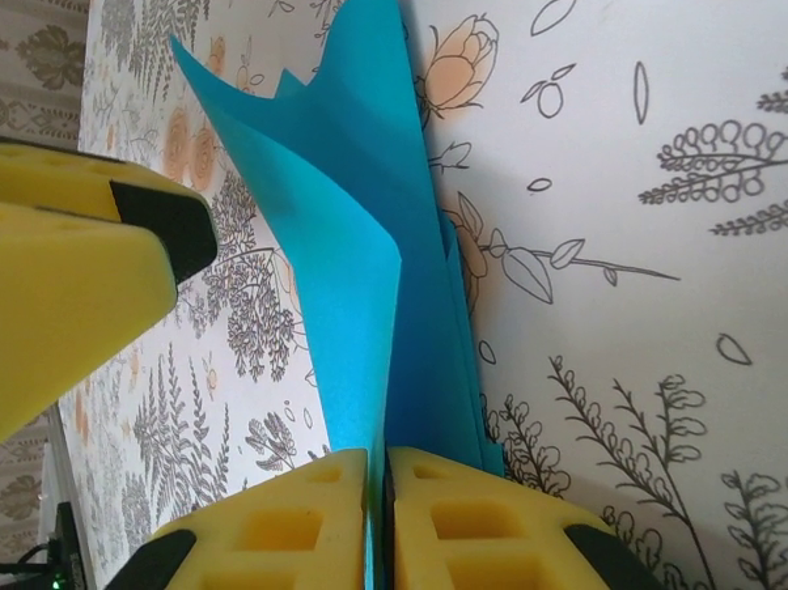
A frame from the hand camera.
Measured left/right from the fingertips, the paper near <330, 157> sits 0.4 inches left.
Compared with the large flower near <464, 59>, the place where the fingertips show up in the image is lower.
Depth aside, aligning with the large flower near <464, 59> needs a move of 0.6 inches right and 2.7 inches up.
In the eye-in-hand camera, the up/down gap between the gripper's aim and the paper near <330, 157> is 1.8 inches up.
